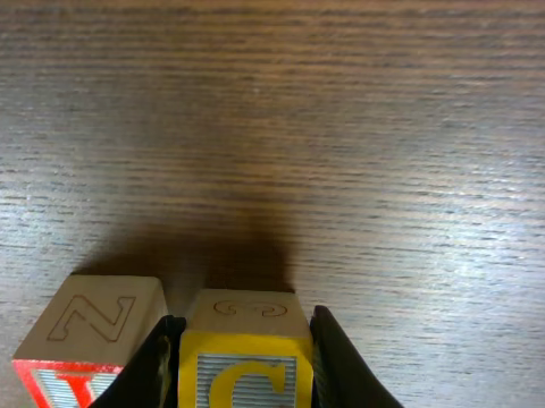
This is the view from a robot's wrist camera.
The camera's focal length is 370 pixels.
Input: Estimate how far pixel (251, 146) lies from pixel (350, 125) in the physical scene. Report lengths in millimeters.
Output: It's about 23 mm.
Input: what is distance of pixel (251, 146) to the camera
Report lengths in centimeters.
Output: 8.7 cm from the camera.
